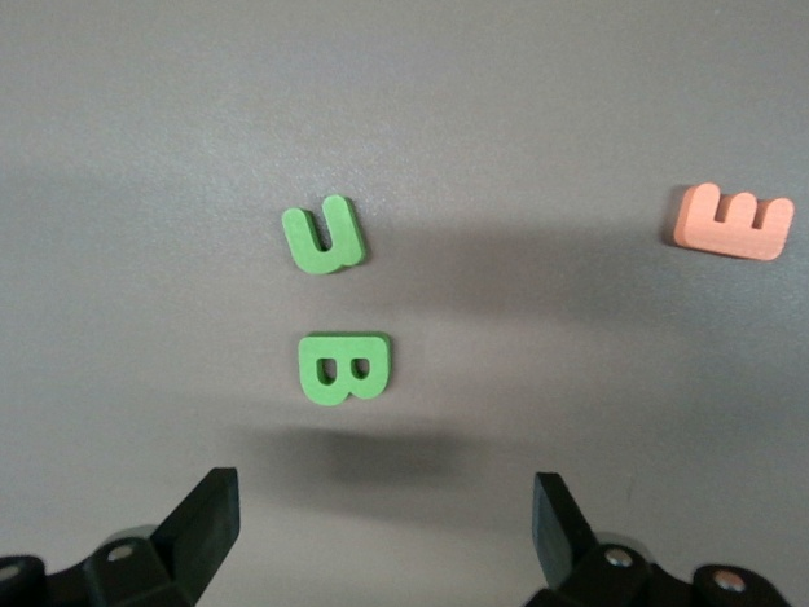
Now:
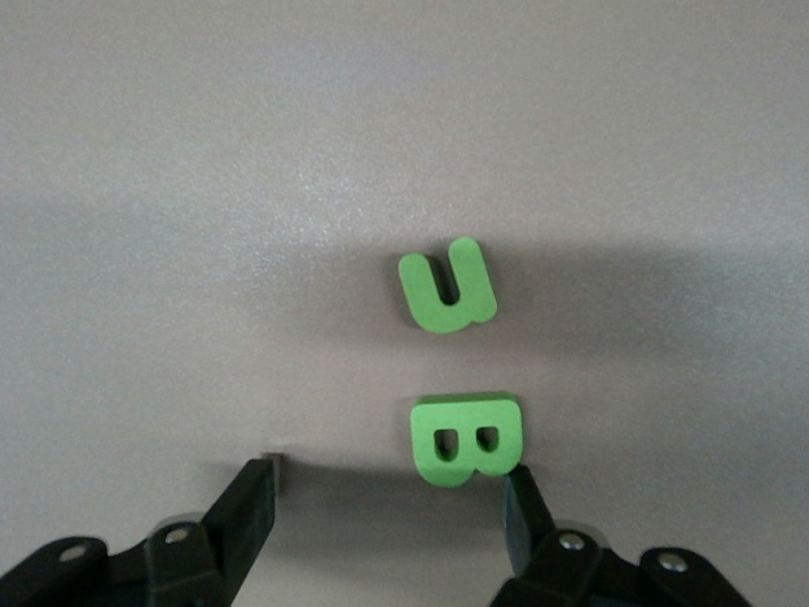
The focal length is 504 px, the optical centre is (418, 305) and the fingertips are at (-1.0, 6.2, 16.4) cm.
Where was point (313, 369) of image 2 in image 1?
[218, 305]
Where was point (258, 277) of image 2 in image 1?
[171, 228]
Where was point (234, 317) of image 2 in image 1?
[153, 261]
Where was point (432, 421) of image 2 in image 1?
[315, 351]
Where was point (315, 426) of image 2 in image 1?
[221, 353]
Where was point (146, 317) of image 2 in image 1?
[80, 261]
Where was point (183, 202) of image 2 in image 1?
[107, 163]
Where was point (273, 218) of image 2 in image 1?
[183, 177]
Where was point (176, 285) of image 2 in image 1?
[104, 233]
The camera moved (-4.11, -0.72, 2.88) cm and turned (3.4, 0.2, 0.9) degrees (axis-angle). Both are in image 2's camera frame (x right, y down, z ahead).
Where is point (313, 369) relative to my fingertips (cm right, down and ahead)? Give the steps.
Match in image 1: (218, 305)
Lens distortion: small
Without the rotation = (218, 305) rotated by (-3.4, -0.2, -0.9) degrees = (216, 338)
Parallax in x = 216 − 313 = -97 px
Pixels from centre = 216 − 418 = -202 px
Depth = (focal length × move right − pixels from centre × move ahead) / parallax = (504 × (-4.11) − (-202) × 2.88) / (-97) = (-2071.44 − (-581.76)) / (-97) = -1489.68 / (-97) = 15.4 cm
Right of the camera = (x − centre x) × depth / focal length = (313 − 418) × 15.4 / 504 = -3.2 cm
Down from the camera = (y − centre y) × depth / focal length = (369 − 305) × 15.4 / 504 = 2.0 cm
From the fingertips = (right, down, depth) − fingertips = (-3.2, 2.0, 15.4) − (-1.0, 6.2, 16.4) = (-2.2, -4.2, -1.0) cm
Is that point where the fingertips would close? no
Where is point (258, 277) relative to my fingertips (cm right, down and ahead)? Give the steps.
Match in image 1: (171, 228)
Lens distortion: small
Without the rotation = (171, 228) rotated by (-3.4, -0.2, -0.9) degrees = (170, 262)
Parallax in x = 170 − 258 = -88 px
Pixels from centre = 170 − 418 = -248 px
Depth = (focal length × move right − pixels from centre × move ahead) / parallax = (504 × (-4.11) − (-248) × 2.88) / (-88) = (-2071.44 − (-714.24)) / (-88) = -1357.2 / (-88) = 15.4 cm
Right of the camera = (x − centre x) × depth / focal length = (258 − 418) × 15.4 / 504 = -4.9 cm
Down from the camera = (y − centre y) × depth / focal length = (277 − 305) × 15.4 / 504 = -0.9 cm
From the fingertips = (right, down, depth) − fingertips = (-4.9, -0.9, 15.4) − (-1.0, 6.2, 16.4) = (-3.9, -7.1, -1.0) cm
Is that point where the fingertips would close? no
